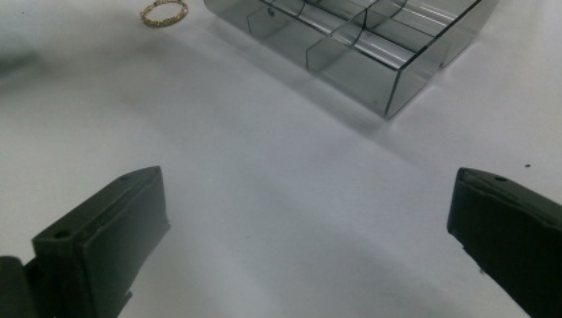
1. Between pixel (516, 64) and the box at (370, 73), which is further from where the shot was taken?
pixel (516, 64)
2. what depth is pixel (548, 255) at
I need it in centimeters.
about 6.2 centimeters
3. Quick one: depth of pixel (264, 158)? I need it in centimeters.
about 17.0 centimeters
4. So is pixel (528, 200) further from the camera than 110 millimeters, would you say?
no
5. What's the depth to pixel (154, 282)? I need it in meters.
about 0.139 meters
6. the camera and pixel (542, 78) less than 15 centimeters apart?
no
